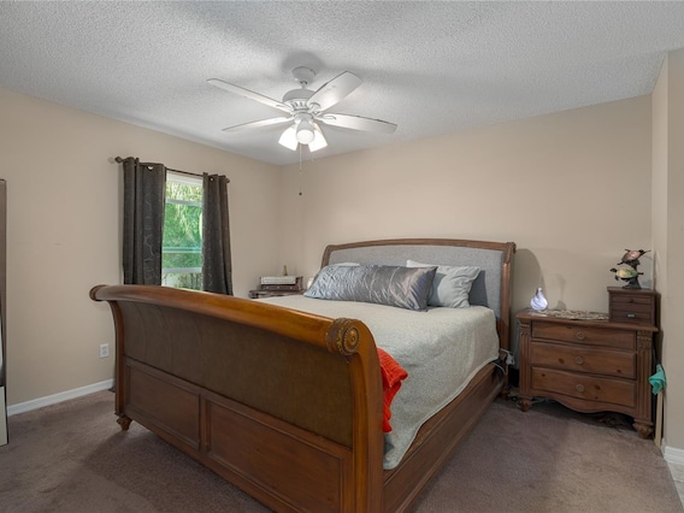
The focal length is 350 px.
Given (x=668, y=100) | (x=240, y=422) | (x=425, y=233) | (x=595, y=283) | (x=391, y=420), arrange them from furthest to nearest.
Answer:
1. (x=425, y=233)
2. (x=595, y=283)
3. (x=668, y=100)
4. (x=240, y=422)
5. (x=391, y=420)

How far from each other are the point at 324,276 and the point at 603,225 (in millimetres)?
2463

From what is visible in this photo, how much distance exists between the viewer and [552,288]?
9.77ft

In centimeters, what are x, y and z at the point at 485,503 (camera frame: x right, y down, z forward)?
(70, 120, 166)

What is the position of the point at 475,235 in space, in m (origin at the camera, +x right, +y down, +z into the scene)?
(1.32, -0.21, 3.36)

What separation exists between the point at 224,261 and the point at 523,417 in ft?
10.9

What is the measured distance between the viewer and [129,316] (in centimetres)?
238

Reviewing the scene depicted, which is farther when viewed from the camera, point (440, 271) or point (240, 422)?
point (440, 271)

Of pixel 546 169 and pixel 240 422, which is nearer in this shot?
pixel 240 422

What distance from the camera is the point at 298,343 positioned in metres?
1.39

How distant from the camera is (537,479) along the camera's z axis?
183 cm

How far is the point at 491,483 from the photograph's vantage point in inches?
71.2

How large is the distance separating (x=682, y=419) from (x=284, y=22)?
3.22m

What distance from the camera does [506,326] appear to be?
116 inches

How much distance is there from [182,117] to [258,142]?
0.87 metres

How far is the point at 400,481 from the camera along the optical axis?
1442 millimetres

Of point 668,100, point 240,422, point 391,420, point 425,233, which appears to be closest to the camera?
point 391,420

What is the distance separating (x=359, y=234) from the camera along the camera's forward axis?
4174mm

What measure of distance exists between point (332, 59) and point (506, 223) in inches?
83.1

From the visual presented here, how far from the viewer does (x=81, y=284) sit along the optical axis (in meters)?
3.14

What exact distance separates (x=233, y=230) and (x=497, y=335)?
10.5ft

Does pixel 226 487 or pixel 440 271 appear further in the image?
pixel 440 271

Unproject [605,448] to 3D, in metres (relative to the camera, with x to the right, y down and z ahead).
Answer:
(1.66, 1.21, 2.12)
